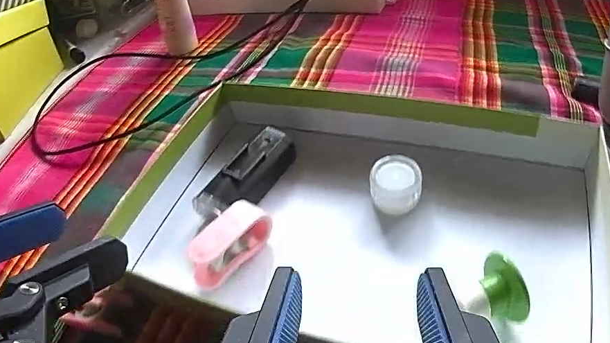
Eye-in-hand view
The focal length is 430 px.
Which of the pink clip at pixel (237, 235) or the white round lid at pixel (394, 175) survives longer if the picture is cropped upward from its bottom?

the white round lid

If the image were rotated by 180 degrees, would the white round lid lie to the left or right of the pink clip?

left

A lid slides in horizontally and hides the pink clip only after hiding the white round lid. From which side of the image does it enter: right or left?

right

